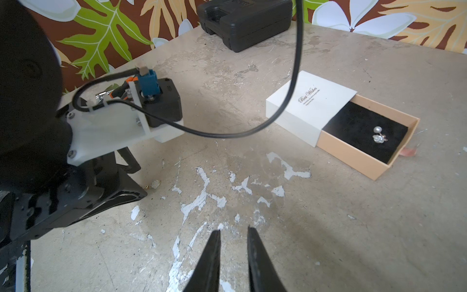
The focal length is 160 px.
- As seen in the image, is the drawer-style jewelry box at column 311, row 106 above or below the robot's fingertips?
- Above
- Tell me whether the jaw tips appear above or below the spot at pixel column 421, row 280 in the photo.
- Above
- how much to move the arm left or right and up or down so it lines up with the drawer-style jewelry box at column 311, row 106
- Right: 10.8 cm; up: 3.1 cm
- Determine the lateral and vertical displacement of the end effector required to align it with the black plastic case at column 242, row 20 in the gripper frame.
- Right: 2.0 cm; up: 16.0 cm
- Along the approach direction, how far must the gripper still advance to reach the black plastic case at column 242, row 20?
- 40.1 cm
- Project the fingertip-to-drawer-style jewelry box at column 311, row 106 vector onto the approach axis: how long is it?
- 16.5 cm
